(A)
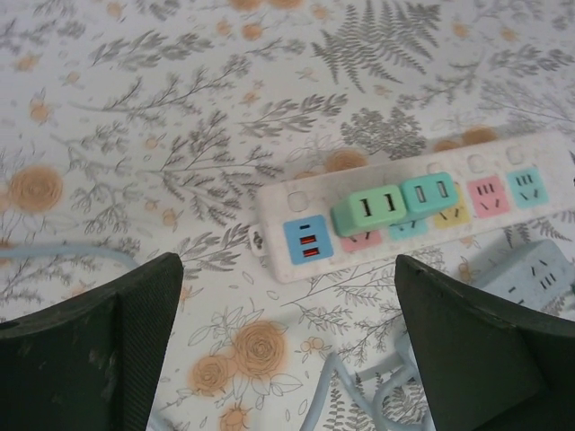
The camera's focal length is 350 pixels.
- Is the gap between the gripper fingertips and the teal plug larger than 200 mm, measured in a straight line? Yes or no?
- No
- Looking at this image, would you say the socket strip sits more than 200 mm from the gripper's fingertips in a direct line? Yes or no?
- No
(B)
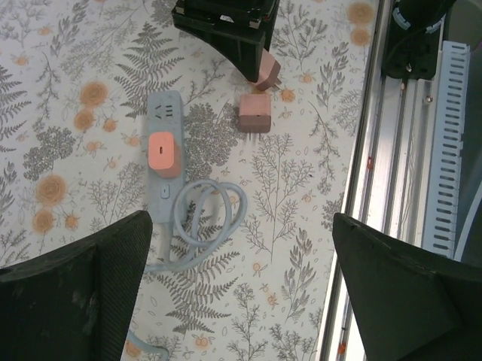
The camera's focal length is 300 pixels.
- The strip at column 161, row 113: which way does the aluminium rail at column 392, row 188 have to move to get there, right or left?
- Left
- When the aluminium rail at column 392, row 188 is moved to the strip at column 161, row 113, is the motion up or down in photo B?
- Up
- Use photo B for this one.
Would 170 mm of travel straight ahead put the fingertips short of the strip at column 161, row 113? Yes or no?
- Yes
